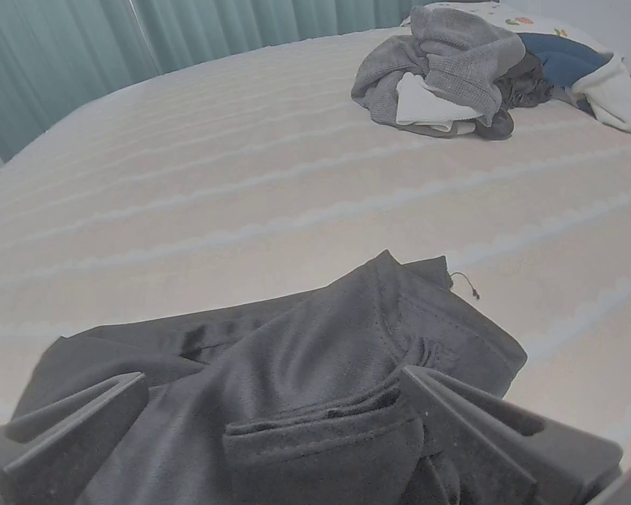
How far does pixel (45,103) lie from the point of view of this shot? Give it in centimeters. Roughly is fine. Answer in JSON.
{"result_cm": 112}
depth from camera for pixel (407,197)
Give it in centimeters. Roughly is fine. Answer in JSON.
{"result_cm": 24}
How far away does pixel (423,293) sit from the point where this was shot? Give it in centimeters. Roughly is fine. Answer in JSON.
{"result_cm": 16}
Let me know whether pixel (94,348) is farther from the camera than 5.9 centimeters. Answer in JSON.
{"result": true}
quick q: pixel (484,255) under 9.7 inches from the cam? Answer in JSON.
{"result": true}
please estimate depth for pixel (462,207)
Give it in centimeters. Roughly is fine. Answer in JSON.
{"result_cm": 23}
